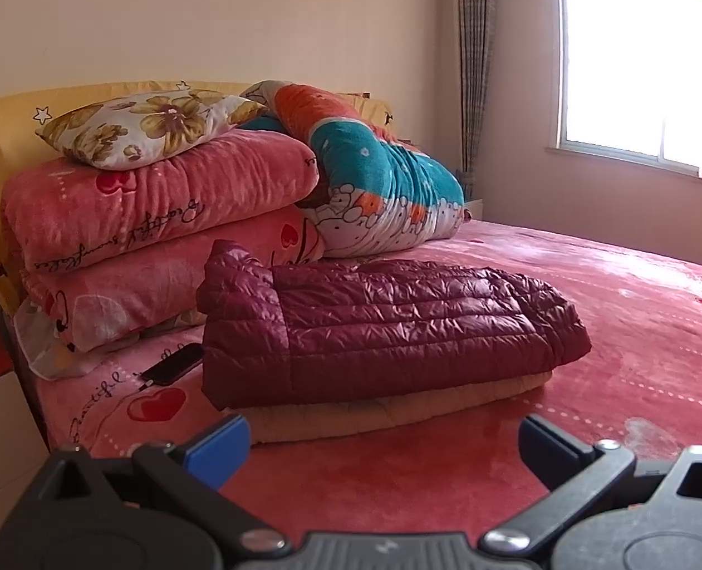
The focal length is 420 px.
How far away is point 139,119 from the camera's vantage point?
59.2cm

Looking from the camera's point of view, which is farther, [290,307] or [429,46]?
[429,46]

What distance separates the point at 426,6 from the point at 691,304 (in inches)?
85.73

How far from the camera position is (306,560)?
0.054m

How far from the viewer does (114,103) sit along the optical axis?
0.636m

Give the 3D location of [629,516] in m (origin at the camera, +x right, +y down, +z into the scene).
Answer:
(0.051, 0.042, 0.055)

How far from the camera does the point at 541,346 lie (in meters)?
0.476

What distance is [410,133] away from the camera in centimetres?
220.7

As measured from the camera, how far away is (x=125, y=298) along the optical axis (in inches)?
23.27

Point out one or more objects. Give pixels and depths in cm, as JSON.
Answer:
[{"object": "folded tan garment", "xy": [388, 413], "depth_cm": 45.7}]

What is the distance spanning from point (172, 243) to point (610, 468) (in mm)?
701

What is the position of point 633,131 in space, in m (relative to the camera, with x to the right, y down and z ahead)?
(1.630, -0.966, 1.926)

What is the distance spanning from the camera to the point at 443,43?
7.274 ft

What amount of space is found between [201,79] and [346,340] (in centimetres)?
116.0

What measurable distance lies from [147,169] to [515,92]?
7.437ft

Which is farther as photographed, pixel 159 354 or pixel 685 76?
pixel 685 76

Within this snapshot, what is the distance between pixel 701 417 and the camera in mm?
410
